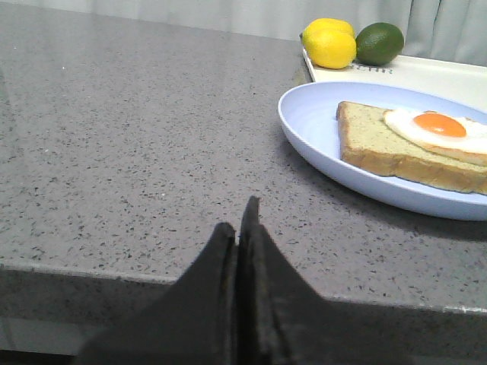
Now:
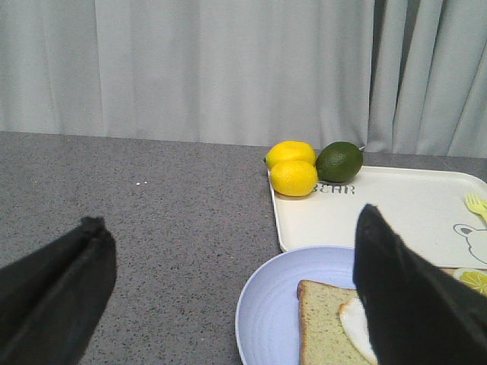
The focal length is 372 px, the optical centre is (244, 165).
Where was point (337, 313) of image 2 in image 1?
[379, 119]
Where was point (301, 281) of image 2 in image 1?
[342, 102]
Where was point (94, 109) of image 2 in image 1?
out of view
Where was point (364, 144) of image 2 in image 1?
hidden
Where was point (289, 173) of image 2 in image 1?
[328, 37]
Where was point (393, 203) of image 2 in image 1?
[432, 83]
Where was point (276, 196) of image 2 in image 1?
[311, 68]
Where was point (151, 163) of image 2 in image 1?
[183, 39]
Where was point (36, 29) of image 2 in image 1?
out of view
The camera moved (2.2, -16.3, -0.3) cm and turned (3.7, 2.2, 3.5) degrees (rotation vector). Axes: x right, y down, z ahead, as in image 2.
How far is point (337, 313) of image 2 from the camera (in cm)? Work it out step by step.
Match in image 1: (379, 119)
Lens distortion: small
With the camera's turn undone = (379, 119) rotated by (-3.7, -2.2, -3.5) degrees = (360, 136)
Shift in y = 136 − 313 = -177 px
Pixels from centre = 136 − 165 = -29 px
Depth = (focal length × move down − pixels from centre × move ahead) / shift = (372 × (-16.3) − (-29) × (-0.3)) / (-177) = (-6063.6 − 8.7) / (-177) = -6072.3 / (-177) = 34.3 cm
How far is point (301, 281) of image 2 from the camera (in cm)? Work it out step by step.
Match in image 1: (342, 102)
Lens distortion: small
With the camera's turn undone = (342, 102) rotated by (-3.7, -2.2, -3.5) degrees = (323, 122)
Shift in y = 122 − 281 = -159 px
Pixels from centre = 122 − 165 = -43 px
Depth = (focal length × move down − pixels from centre × move ahead) / shift = (372 × (-16.3) − (-43) × (-0.3)) / (-159) = (-6063.6 − 12.9) / (-159) = -6076.5 / (-159) = 38.2 cm
